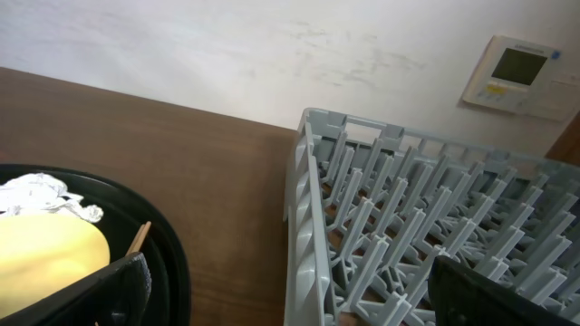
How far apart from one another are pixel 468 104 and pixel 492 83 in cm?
5.3

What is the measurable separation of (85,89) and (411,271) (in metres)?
0.66

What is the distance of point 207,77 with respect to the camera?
1.903 feet

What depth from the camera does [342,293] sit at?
27.2 cm

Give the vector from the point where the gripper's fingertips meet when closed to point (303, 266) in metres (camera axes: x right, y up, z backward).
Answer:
(0.012, -0.041, -0.117)

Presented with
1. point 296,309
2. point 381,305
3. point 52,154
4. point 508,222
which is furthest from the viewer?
point 508,222

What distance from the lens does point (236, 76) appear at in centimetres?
57.7

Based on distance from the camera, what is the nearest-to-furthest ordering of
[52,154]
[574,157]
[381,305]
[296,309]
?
[296,309]
[381,305]
[52,154]
[574,157]

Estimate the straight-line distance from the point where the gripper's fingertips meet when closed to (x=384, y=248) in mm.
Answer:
161

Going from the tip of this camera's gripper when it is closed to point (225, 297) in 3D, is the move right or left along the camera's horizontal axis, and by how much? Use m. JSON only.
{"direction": "left", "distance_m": 0.056}

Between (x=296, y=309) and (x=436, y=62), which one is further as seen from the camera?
(x=436, y=62)

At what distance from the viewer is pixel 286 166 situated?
490 mm

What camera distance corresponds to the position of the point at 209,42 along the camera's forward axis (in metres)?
0.55

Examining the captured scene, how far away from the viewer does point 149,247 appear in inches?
11.29

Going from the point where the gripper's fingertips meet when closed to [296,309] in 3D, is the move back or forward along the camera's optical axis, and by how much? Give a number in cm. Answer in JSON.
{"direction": "forward", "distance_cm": 10.4}

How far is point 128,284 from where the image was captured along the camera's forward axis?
0.08m

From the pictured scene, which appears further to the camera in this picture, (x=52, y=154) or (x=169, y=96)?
(x=169, y=96)

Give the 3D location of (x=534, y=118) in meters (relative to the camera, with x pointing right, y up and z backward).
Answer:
(0.502, 0.089, -0.592)

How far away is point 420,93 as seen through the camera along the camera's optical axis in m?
0.58

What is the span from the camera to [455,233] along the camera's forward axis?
0.30 meters

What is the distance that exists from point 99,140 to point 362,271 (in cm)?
41.4

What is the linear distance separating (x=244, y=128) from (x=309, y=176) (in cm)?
33.4

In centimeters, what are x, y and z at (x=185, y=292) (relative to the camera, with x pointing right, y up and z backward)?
(-8.5, -10.9, -24.3)

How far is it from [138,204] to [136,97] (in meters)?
0.36

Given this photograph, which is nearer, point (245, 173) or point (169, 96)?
point (245, 173)

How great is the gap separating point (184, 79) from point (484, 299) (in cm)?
60.5

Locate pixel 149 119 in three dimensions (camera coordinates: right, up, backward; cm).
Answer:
(-25.0, 7.8, -53.2)
